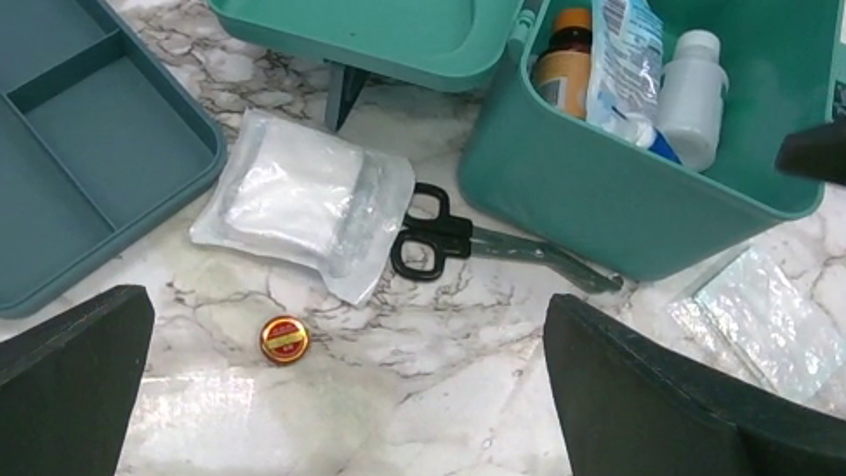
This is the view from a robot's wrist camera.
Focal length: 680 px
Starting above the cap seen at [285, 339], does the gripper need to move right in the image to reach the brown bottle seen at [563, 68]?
yes

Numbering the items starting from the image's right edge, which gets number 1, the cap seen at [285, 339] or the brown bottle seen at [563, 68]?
the brown bottle

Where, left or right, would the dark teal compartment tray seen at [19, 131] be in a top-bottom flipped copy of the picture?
left

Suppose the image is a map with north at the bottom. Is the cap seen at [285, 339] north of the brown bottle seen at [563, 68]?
yes

